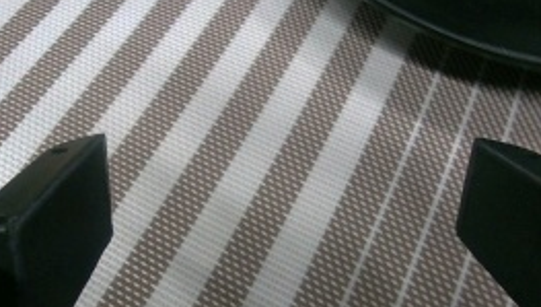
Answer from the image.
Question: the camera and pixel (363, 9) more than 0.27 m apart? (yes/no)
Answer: No

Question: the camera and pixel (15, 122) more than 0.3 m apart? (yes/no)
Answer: No

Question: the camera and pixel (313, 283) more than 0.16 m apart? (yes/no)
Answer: No

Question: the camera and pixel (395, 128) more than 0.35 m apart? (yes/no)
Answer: No

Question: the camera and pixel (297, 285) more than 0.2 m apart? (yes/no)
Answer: No

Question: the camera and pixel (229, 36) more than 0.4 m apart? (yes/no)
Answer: No

